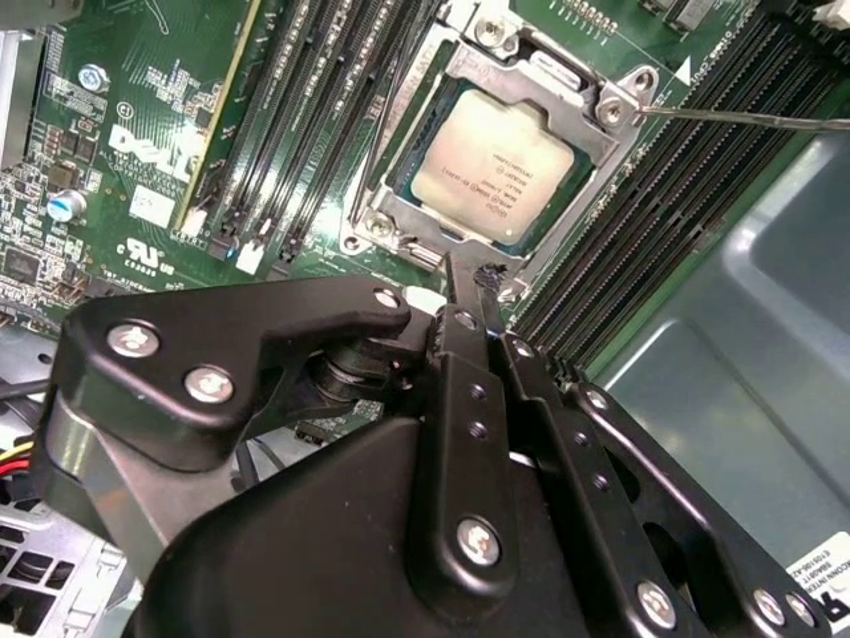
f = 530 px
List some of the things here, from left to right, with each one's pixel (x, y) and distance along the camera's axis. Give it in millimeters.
- green computer motherboard: [171, 144]; 170 mm
- black memory slot: [284, 59]; 155 mm
- black memory slot: [291, 110]; 164 mm
- black memory slot: [300, 153]; 171 mm
- black memory slot: [381, 64]; 159 mm
- black memory slot: [652, 205]; 181 mm
- black memory slot: [724, 178]; 180 mm

